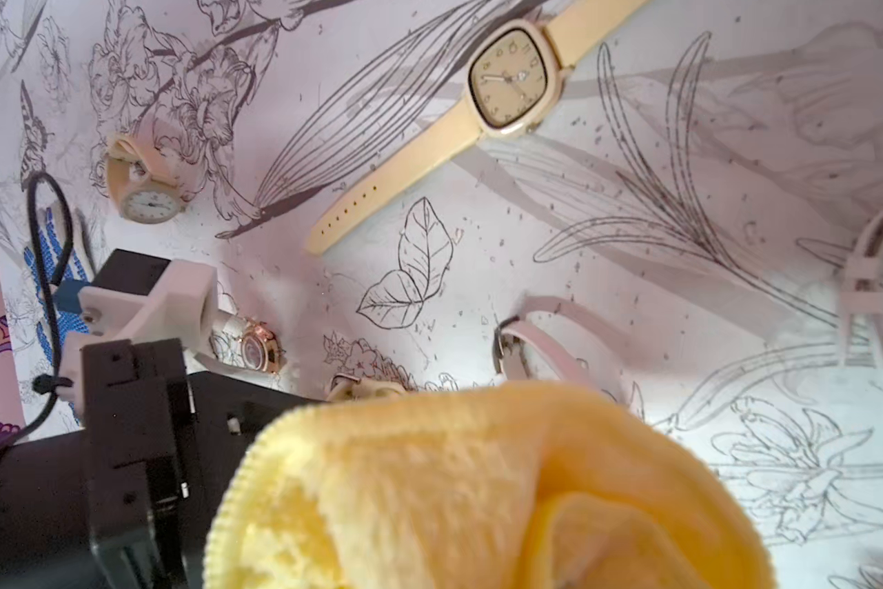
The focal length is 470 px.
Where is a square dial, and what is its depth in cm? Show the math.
Location: (506, 76)
Endpoints: (487, 46), (528, 110)
Span in the image = sqrt((528 - 487)^2 + (110 - 46)^2) = 76 px
Real span: about 2.8 cm
Distance from the camera = focal length * real span / span in the image = 470 * 2.8 / 76 = 17.3 cm
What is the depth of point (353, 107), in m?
0.217
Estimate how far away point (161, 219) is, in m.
0.295
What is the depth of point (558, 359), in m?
0.170
